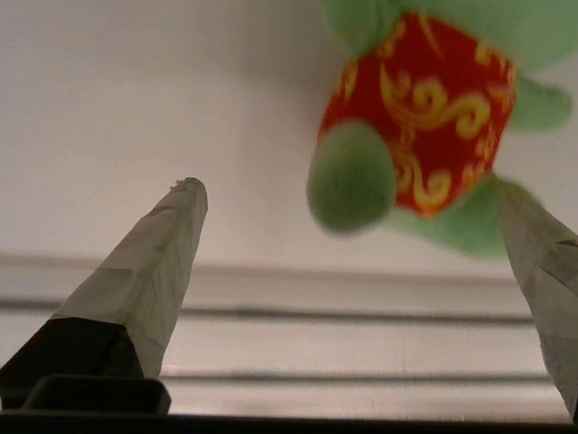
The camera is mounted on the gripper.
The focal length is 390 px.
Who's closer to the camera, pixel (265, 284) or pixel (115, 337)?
Pixel (115, 337).
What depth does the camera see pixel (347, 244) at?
21.0 cm.
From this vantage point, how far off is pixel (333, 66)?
19.5 cm.
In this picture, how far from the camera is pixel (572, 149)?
20.9 cm.
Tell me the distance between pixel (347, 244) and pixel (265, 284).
5.0 cm.
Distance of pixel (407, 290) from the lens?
22.3 cm.
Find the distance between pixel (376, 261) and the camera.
21.4 cm.
